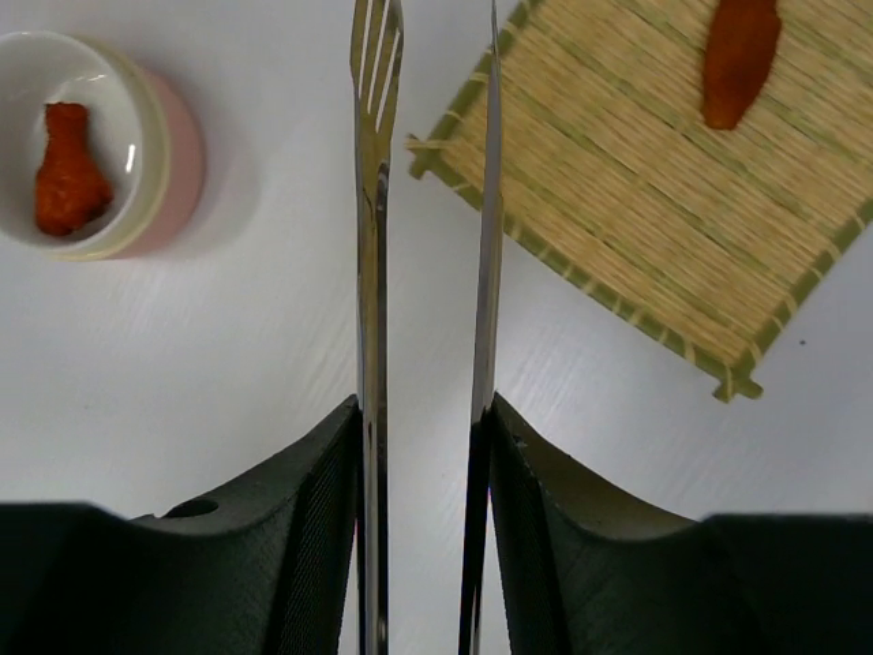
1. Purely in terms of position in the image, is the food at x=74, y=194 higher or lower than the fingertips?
Higher
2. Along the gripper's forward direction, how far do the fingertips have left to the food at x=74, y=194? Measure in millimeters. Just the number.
157
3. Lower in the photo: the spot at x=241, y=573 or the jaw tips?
The spot at x=241, y=573
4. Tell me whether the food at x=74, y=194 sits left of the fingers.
Yep
